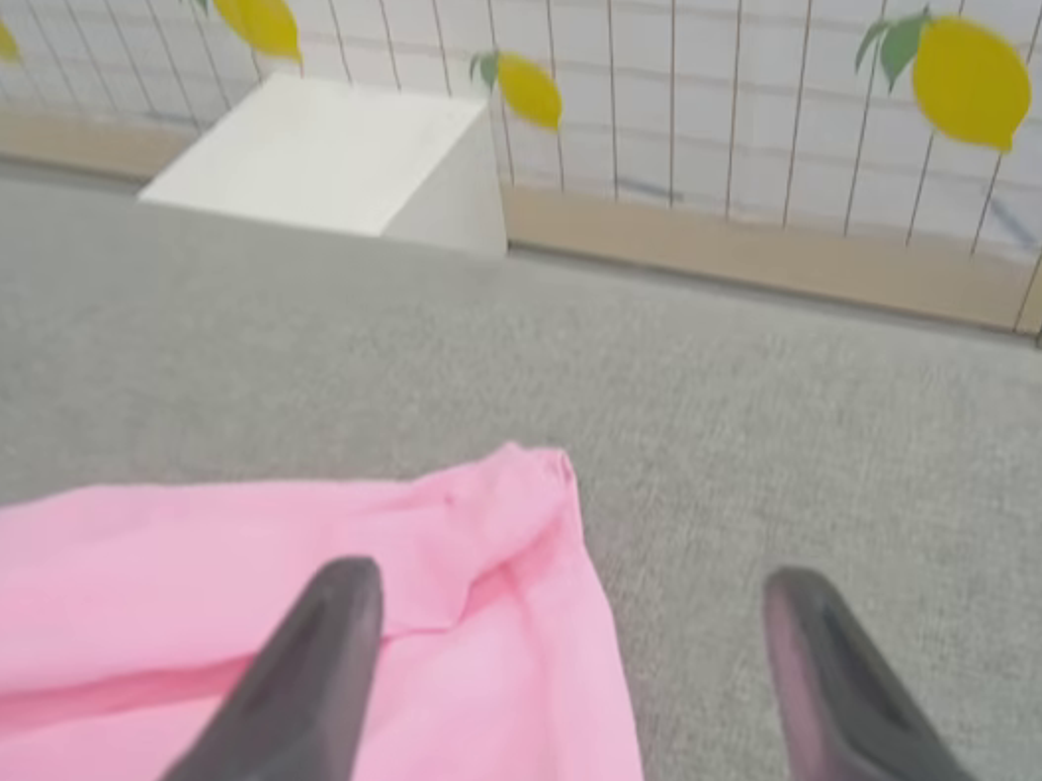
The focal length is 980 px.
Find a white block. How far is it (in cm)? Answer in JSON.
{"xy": [341, 157], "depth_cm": 78.0}
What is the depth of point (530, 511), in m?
0.213
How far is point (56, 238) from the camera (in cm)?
34.8
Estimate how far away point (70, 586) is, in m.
0.196
